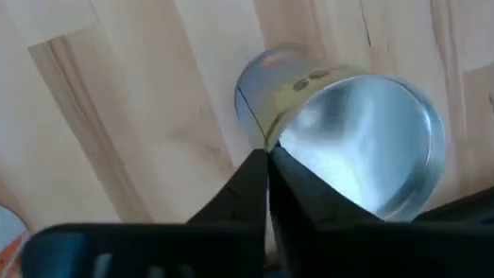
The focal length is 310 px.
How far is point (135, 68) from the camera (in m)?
0.184
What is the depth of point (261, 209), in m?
0.063
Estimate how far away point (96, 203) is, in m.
0.201
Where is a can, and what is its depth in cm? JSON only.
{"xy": [353, 122], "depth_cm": 13.6}
